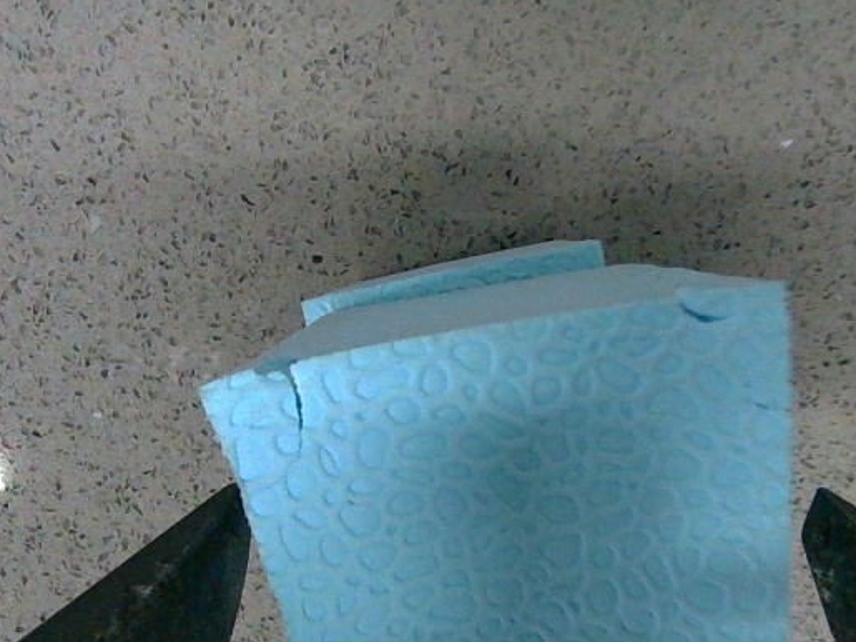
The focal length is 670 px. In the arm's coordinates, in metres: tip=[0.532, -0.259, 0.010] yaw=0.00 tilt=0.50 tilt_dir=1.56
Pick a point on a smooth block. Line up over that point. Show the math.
Smooth block: at (514, 486)
Spot straight below the gripper: (526, 512)
Gap right in the image ≈ -0.005 m
Gap up in the image ≈ 0.009 m
Image right, in the arm's axes = (cos(yaw), sin(yaw)) = (cos(0.00), sin(0.00)) = (1.000, 0.000)
Image up, in the arm's axes = (-sin(yaw), cos(yaw)) = (0.000, 1.000)
Move = gap right × image right + gap up × image up = -0.005 × (1.000, 0.000) + 0.009 × (0.000, 1.000) = (-0.005, 0.009) m
Goal = tip + move = (0.532, -0.259) + (-0.005, 0.009) = (0.527, -0.250) m
Length of the move = √((-0.005)² + 0.009²) = 0.010 m
Lined up already (within 0.02 m)? 0.010 < 0.02, so yes
